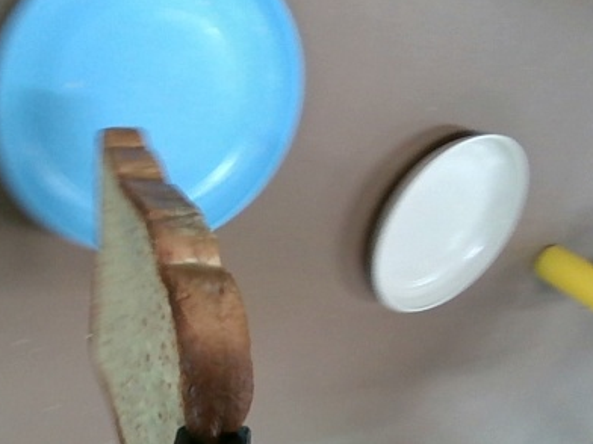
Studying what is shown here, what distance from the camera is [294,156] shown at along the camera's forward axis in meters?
0.466

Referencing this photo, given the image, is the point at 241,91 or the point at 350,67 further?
the point at 350,67

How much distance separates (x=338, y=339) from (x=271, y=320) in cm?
10.2

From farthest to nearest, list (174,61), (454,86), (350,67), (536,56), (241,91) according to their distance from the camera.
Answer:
(536,56)
(454,86)
(350,67)
(241,91)
(174,61)

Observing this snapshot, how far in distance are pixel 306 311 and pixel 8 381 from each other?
10.70 inches

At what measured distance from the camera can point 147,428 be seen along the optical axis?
172mm

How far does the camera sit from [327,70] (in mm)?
445

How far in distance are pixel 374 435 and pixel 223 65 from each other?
557 millimetres

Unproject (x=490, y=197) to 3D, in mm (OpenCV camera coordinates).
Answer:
(203, -26, 635)

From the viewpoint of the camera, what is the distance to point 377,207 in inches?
21.80

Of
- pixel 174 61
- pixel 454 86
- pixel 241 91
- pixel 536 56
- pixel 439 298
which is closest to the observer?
pixel 174 61

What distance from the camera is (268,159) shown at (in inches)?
17.07

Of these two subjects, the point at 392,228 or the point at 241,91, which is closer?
the point at 241,91

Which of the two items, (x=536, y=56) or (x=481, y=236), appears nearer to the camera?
(x=536, y=56)

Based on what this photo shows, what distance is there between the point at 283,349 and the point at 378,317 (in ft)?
0.403

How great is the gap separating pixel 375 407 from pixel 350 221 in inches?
11.87

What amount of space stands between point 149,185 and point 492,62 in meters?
0.441

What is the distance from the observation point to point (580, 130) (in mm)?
681

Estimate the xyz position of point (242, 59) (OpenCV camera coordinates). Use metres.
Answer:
(-0.036, -0.108, 0.391)

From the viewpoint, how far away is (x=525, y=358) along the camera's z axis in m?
0.909

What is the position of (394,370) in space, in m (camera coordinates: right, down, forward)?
(0.116, 0.180, 0.711)

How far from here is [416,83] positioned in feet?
1.658

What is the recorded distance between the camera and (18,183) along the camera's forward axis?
33.4 centimetres
